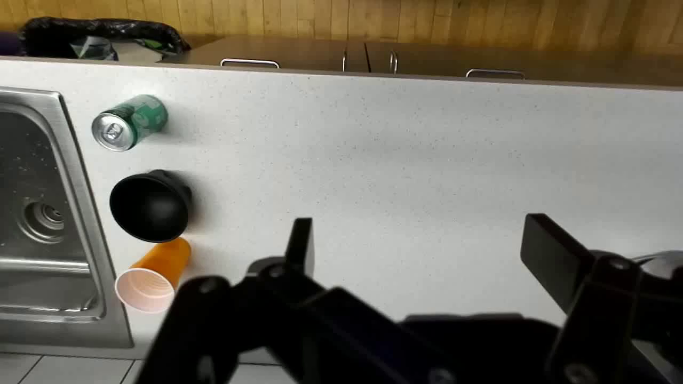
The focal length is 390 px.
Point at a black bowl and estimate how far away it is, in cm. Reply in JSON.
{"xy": [150, 198], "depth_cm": 66.8}
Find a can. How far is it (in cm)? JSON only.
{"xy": [129, 121], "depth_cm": 52.3}
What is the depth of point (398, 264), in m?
0.735
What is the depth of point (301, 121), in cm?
60.9
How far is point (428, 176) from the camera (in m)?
0.648
